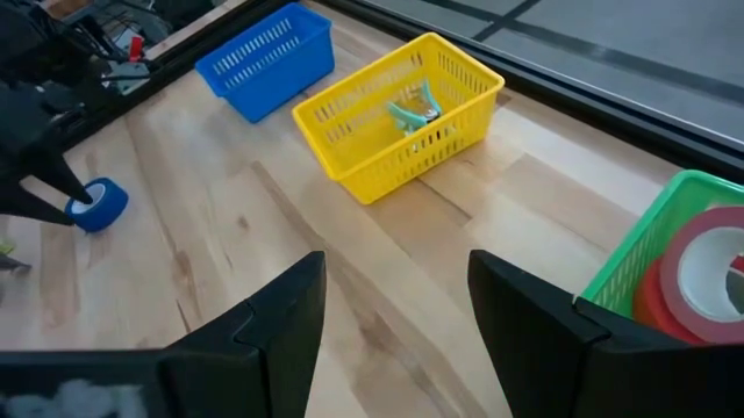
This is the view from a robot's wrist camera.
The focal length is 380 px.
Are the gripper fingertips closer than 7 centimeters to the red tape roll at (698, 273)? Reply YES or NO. NO
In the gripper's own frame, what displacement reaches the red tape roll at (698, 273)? right 15.2 centimeters; down 4.0 centimeters; forward 6.6 centimeters
